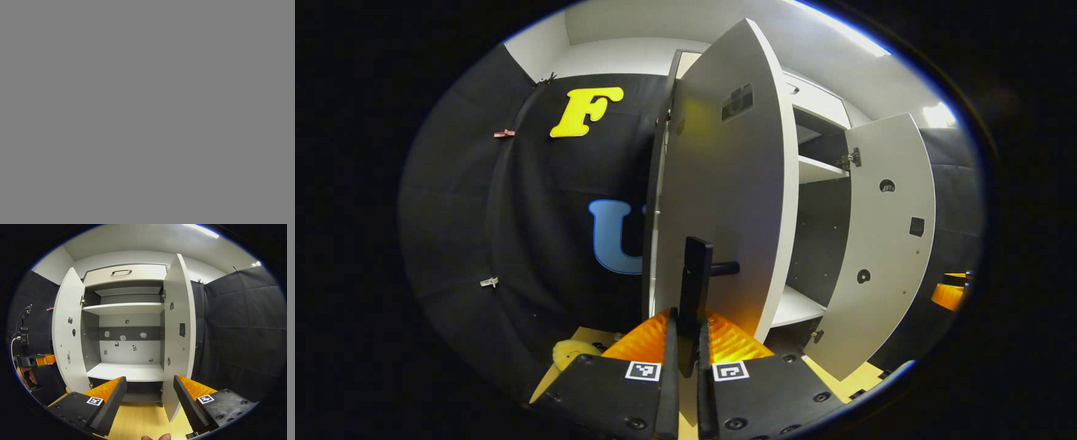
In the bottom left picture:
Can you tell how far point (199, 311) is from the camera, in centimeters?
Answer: ~86.2 cm
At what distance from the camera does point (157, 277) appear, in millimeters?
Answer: ~411 mm
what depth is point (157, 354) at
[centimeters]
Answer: ~70.5 cm
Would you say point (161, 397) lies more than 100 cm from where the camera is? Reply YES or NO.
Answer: NO
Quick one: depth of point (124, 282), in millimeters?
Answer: ~422 mm
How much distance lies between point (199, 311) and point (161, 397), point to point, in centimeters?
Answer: ~95.3 cm
